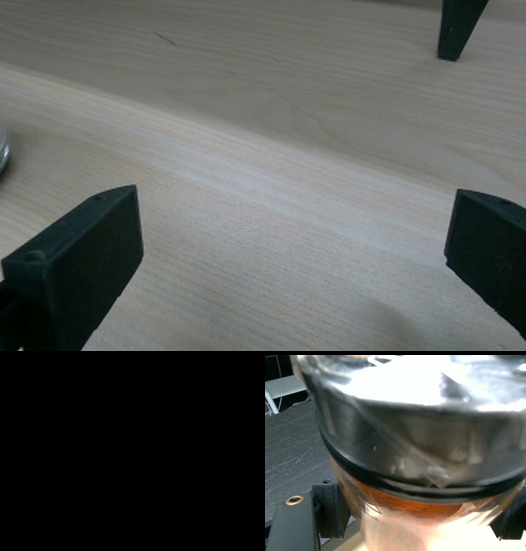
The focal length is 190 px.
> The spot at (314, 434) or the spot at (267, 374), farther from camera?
The spot at (267, 374).
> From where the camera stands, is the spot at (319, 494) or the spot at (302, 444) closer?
The spot at (319, 494).
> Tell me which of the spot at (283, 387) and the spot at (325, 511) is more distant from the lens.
The spot at (283, 387).
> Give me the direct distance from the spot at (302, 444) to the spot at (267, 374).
2.009 m.
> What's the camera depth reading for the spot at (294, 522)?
0.057 m.
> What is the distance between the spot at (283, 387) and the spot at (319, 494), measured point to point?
2.075 m.
